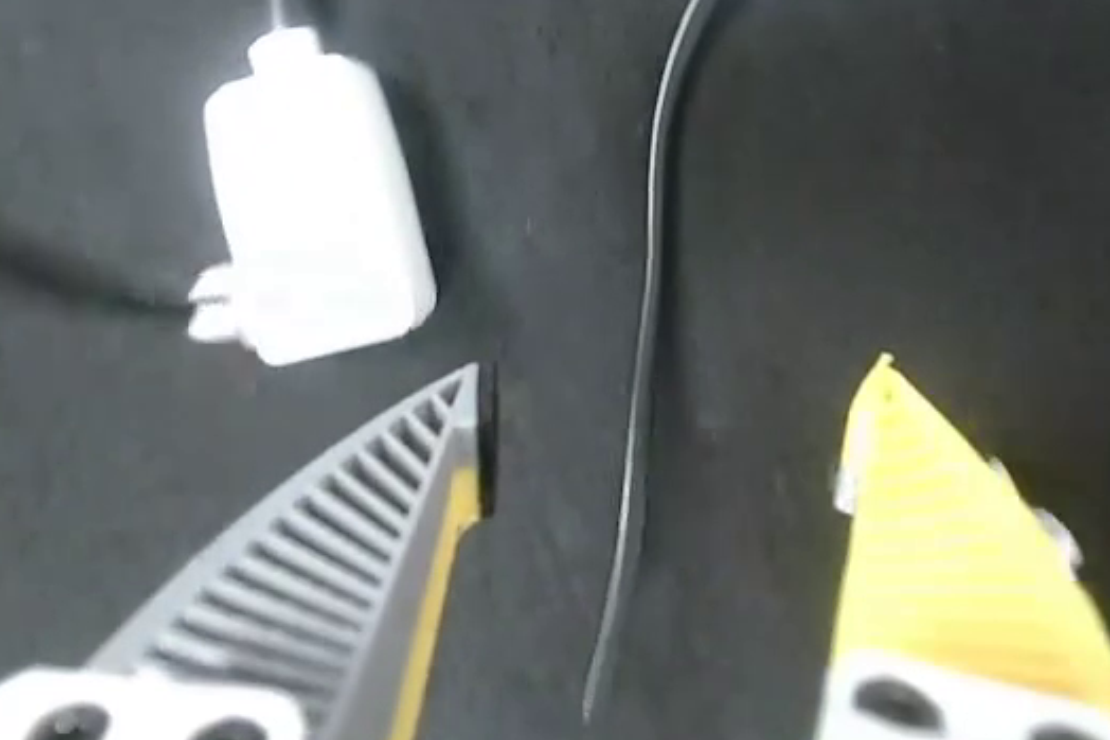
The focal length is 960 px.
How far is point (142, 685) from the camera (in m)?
0.074
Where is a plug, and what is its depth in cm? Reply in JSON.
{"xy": [329, 274], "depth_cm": 15.6}
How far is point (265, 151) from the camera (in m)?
0.161
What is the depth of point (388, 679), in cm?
8.8
